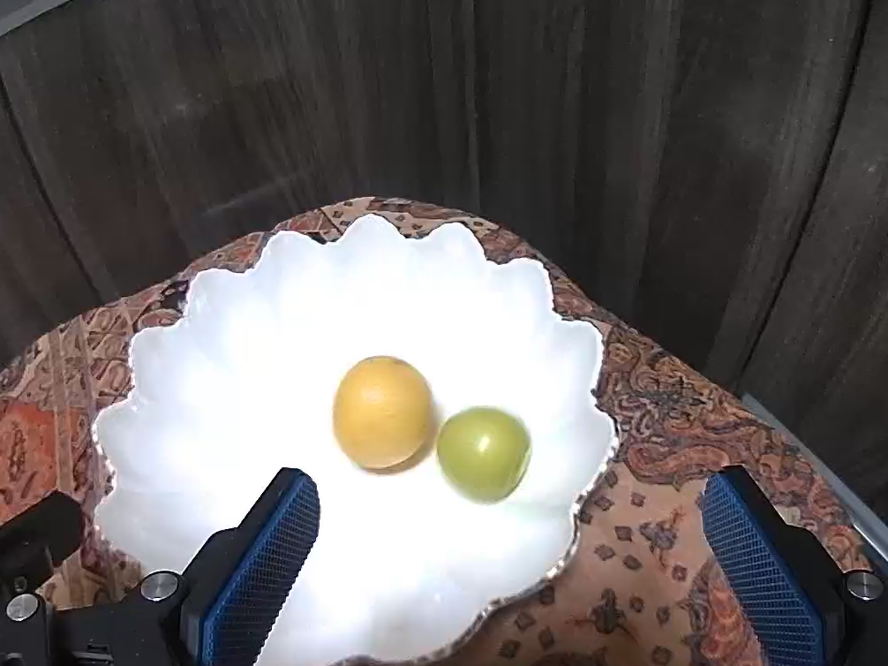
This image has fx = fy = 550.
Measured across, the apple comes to 4.6cm.
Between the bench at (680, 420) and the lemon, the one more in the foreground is the lemon.
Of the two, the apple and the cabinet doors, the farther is the cabinet doors.
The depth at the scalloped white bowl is 28.8cm.
